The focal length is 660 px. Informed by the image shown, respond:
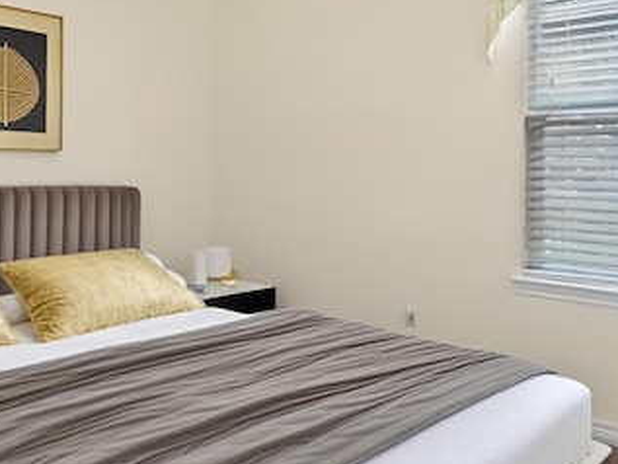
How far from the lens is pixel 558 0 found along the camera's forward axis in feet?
9.95

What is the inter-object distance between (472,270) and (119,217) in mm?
1944

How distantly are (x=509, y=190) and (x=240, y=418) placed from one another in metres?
1.94

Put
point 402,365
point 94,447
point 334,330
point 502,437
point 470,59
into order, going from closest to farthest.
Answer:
point 94,447, point 502,437, point 402,365, point 334,330, point 470,59

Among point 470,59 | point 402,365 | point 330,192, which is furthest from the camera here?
point 330,192

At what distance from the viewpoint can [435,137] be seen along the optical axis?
3442 millimetres

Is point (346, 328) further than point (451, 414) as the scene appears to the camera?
Yes

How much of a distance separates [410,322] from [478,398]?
1580 mm

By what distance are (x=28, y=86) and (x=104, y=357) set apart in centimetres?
178

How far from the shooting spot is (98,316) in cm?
286

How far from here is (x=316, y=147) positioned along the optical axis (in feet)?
12.9

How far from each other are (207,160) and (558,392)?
284 centimetres

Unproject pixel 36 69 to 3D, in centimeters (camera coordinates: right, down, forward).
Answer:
(-146, -87, 336)

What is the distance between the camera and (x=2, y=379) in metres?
2.06

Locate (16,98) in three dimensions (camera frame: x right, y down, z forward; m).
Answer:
(-1.53, -0.70, 3.30)

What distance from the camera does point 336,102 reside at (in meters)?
3.81

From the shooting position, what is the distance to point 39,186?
3424 mm

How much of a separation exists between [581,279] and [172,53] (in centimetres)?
269

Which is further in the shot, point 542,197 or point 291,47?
point 291,47

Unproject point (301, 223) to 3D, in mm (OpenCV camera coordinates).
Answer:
(-55, -62, 4059)

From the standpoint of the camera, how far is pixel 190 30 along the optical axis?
421 centimetres

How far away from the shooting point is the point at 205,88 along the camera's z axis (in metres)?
4.37

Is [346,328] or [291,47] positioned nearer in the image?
[346,328]
